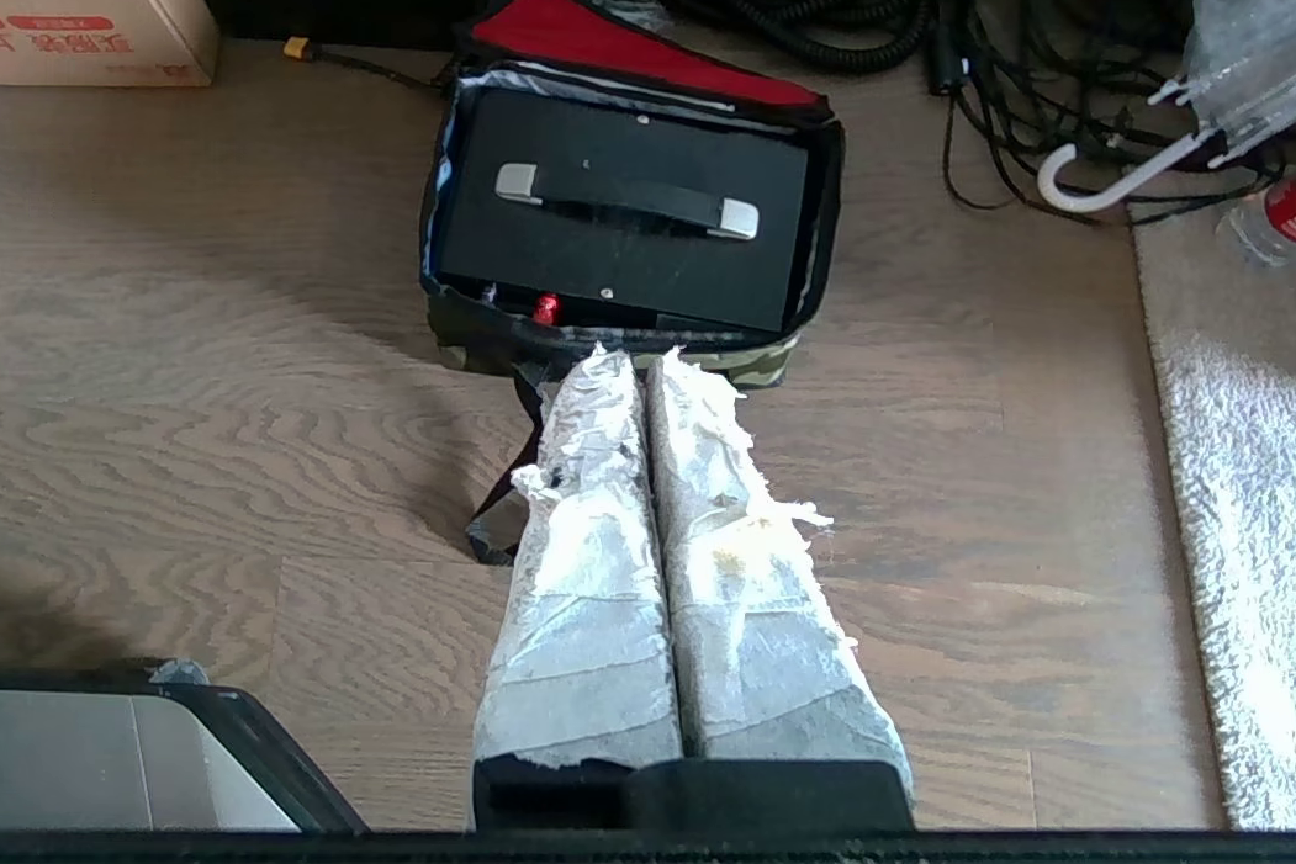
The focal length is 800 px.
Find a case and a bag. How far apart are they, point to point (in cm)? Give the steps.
Case: pixel (629, 248), depth: about 59.4 cm
Bag: pixel (755, 364), depth: about 60.5 cm
Gap across the image: about 12.9 cm
Depth gap = 60.5 - 59.4 = 1.1 cm
Total distance = sqrt(gap across the image^2 + depth gap^2) = sqrt(12.9^2 + 1.1^2) = 12.9 cm
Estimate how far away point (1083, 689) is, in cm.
64.6
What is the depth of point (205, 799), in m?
0.407
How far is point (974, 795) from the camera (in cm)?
62.7
